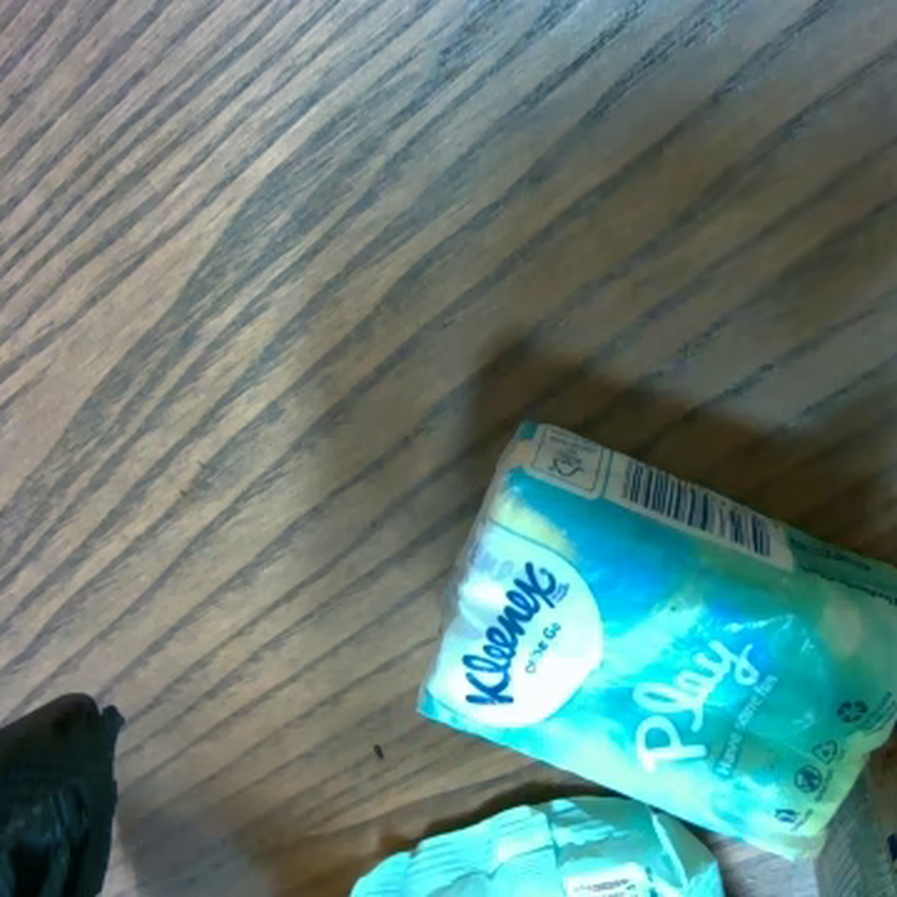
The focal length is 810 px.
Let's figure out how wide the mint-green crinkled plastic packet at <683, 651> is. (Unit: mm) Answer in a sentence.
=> The mint-green crinkled plastic packet at <683, 651> is approximately 74 millimeters in width.
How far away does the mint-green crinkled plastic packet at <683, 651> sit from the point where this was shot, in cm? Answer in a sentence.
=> Along the camera's viewing axis, the mint-green crinkled plastic packet at <683, 651> is 12.7 centimeters out.
